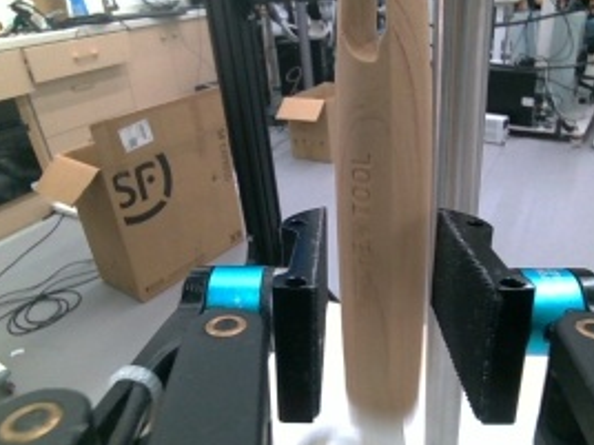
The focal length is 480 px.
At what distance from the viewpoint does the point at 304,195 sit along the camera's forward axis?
7.680 feet

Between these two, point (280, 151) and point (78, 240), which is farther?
point (280, 151)

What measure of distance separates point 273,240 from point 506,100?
2045 millimetres

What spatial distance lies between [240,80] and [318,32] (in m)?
2.53

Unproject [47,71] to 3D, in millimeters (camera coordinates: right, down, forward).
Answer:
(-1121, -681, 2266)

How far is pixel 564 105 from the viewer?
277.0 cm

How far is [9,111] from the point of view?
2231 mm

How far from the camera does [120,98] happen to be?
8.595 feet

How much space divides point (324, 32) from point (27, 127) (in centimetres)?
208.9

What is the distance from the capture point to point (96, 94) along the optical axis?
8.209ft

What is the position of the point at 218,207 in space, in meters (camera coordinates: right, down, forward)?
(-0.295, -0.059, 1.867)

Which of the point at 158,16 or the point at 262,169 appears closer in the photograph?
the point at 262,169

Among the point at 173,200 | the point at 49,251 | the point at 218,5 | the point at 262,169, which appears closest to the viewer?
the point at 218,5

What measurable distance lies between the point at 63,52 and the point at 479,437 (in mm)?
2462

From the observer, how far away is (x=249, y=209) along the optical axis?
136.1 centimetres

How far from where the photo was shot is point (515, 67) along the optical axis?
8.809 feet

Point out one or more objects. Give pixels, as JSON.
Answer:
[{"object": "wooden handle", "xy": [380, 162]}]

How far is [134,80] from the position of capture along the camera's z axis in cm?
266.4
